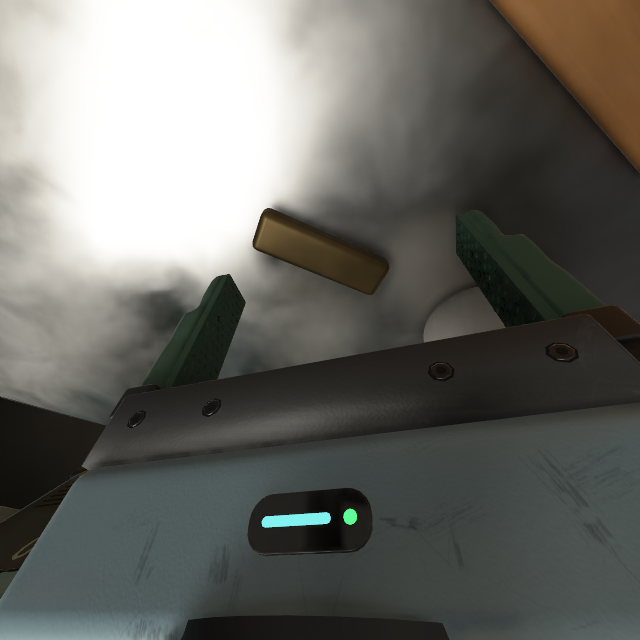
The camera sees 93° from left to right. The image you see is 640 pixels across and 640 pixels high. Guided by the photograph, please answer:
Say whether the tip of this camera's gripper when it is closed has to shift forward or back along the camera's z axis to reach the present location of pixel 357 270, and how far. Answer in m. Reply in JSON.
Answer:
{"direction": "forward", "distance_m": 0.026}

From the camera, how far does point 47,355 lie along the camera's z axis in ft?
0.794

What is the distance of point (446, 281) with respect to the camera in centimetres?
19.3

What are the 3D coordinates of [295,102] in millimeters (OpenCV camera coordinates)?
(-11, -101, 139)

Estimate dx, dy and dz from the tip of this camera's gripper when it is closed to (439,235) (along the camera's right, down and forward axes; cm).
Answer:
(6.1, -2.1, 2.5)

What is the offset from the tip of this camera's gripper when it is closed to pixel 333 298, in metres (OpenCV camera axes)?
(0.000, 0.014, 0.053)

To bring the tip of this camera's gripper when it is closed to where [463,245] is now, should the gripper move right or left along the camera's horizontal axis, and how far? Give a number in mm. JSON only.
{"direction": "right", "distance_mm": 52}

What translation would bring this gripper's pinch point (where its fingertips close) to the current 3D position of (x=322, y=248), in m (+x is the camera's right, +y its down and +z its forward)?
(-0.008, -0.012, 0.018)

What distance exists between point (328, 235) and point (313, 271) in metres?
0.022

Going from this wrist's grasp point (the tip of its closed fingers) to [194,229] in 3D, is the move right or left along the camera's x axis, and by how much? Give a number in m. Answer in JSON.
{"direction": "left", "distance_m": 0.083}

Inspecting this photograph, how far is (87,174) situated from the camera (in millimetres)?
159

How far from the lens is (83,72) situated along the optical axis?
0.134 meters

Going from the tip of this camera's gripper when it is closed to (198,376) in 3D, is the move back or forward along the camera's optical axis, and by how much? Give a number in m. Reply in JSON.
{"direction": "back", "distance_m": 0.036}

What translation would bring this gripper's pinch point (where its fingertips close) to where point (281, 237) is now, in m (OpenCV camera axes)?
(-0.030, -0.017, 0.015)

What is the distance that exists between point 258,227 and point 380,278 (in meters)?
0.076

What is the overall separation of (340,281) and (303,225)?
0.129ft

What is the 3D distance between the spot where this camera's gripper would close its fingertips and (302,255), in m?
0.030

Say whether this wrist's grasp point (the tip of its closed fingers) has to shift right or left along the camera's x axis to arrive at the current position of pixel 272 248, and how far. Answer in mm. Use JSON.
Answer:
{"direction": "left", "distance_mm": 36}

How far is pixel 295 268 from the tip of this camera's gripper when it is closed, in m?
0.047

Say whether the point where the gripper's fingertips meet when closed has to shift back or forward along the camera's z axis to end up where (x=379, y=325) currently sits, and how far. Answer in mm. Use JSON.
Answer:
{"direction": "forward", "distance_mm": 66}
